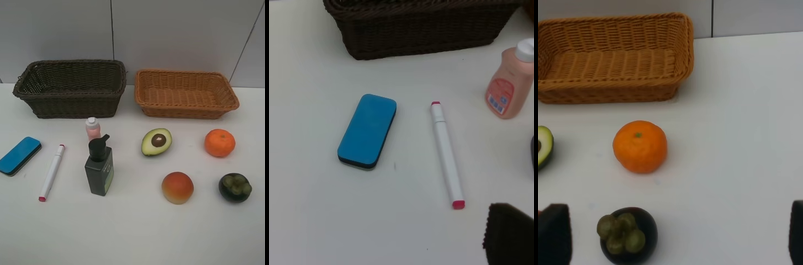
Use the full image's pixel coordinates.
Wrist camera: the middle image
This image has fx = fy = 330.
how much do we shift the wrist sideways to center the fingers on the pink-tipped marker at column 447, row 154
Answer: The horizontal offset in the image from the tool tip to the pink-tipped marker at column 447, row 154 is 9.9 cm right.
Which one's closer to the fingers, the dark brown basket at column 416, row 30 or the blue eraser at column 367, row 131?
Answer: For the dark brown basket at column 416, row 30 versus the blue eraser at column 367, row 131, the item nearer the tool tip is the blue eraser.
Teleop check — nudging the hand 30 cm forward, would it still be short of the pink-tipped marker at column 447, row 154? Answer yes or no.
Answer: No.
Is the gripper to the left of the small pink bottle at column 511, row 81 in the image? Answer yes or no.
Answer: Yes.
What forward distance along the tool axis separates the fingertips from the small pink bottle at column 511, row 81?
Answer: The fingertips would come level with the small pink bottle at column 511, row 81 after a forward move of 28.1 cm.
